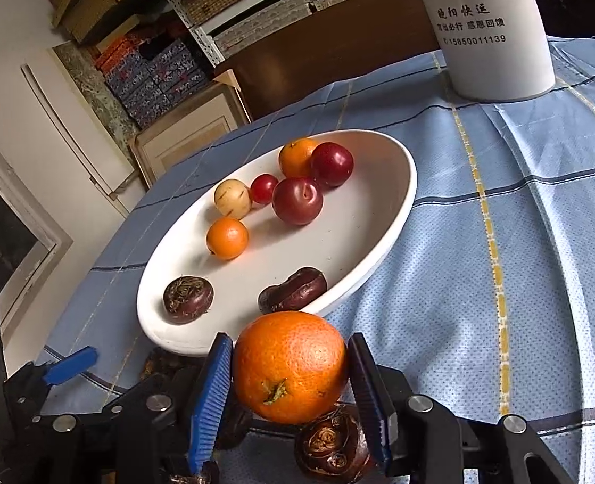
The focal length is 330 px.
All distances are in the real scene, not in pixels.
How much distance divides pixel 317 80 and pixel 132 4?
3.291 ft

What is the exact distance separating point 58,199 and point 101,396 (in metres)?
1.256

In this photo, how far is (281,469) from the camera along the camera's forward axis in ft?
0.454

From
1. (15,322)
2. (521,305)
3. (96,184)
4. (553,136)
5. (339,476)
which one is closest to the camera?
(339,476)

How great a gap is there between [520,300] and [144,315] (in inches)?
10.28

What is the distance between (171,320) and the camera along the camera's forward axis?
0.246 m

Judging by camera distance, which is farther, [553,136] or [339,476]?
[553,136]

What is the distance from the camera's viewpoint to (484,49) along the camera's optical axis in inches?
10.13

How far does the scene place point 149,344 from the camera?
275mm

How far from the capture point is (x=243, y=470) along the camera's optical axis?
14.6 cm

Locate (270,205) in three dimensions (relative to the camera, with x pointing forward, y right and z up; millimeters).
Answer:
(329, -28, 37)

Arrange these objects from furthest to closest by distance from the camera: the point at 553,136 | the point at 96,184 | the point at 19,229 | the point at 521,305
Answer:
the point at 96,184 → the point at 19,229 → the point at 553,136 → the point at 521,305

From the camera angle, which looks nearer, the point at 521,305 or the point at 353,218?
the point at 521,305

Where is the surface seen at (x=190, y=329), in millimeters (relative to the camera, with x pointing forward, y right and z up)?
(233, -81, -66)

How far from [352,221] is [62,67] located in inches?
65.34

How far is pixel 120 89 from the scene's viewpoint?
1.342 metres

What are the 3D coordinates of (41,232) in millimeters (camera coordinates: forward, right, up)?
(1099, -1104, 55)

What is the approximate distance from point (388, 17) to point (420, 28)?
0.112 metres

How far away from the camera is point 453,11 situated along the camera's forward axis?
9.78 inches

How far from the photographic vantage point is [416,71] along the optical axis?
17.69 inches

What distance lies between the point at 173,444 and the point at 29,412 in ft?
0.672

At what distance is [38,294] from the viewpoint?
3.214 feet

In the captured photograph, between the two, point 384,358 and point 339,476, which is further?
point 384,358
